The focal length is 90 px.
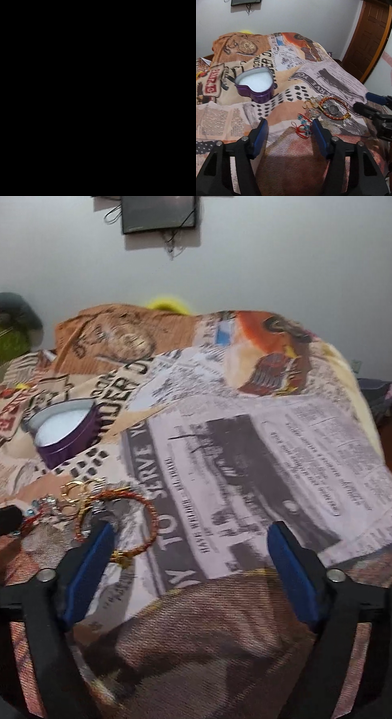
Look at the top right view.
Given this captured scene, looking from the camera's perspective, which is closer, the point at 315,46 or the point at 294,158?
the point at 294,158

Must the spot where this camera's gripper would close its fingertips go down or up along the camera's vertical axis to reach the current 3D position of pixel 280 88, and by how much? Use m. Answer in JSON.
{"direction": "up", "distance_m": 0.057}

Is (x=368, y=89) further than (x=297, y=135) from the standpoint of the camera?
Yes

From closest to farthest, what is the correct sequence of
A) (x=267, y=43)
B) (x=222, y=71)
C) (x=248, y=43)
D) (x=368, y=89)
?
(x=222, y=71) → (x=248, y=43) → (x=267, y=43) → (x=368, y=89)

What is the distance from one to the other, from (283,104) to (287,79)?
10.4cm

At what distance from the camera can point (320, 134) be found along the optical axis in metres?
0.086

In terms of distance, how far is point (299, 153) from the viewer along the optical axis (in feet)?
0.327

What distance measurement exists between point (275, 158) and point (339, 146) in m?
0.074

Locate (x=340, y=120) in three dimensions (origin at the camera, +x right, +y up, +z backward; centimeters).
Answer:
(8.3, -3.9, -14.5)

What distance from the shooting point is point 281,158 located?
0.095 metres

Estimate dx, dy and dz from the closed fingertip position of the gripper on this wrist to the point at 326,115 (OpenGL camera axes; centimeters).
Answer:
(6.2, 0.3, -2.1)

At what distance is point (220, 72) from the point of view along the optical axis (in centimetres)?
21.6

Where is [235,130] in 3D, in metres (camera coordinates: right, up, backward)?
(-0.105, -0.060, -0.136)

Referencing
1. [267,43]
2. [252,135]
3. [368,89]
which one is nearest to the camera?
[252,135]

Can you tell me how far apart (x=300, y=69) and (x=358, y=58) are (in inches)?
74.81

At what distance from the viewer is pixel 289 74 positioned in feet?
0.866

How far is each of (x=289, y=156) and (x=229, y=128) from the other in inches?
4.73

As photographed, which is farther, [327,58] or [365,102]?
[327,58]

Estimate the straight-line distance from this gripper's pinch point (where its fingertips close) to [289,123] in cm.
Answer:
0.4

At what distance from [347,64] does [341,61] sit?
0.199 meters

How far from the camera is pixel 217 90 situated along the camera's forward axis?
0.618ft

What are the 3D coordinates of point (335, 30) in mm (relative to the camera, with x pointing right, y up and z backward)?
(833, 1298, -1307)

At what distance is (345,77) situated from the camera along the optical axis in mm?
305

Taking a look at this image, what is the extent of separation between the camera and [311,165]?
0.087 metres

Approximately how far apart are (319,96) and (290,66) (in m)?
0.157

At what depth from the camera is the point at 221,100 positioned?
0.179m

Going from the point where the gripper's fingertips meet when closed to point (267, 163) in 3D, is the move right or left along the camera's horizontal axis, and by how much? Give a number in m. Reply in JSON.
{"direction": "left", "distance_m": 0.025}
